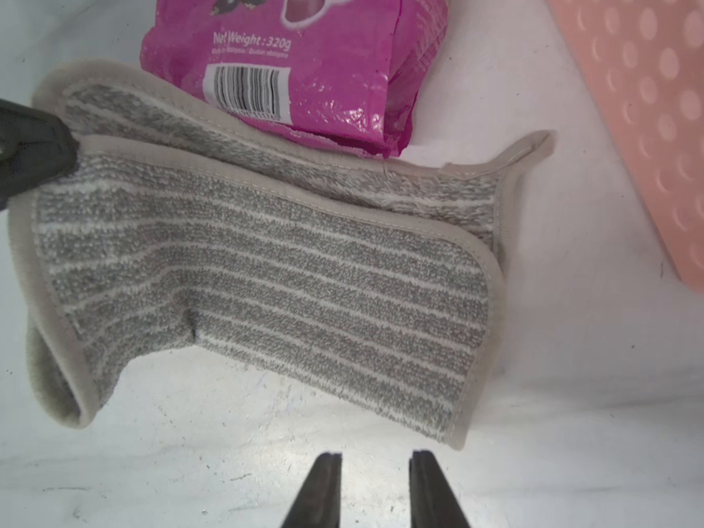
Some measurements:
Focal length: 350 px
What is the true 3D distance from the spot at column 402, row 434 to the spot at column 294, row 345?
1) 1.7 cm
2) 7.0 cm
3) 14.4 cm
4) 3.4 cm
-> 2
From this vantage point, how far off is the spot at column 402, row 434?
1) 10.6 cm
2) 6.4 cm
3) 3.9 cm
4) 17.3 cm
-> 4
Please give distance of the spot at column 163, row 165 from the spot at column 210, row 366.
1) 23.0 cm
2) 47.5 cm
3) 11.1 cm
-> 3
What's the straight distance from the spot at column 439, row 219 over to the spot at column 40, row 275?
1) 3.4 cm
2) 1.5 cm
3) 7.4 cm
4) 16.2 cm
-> 4
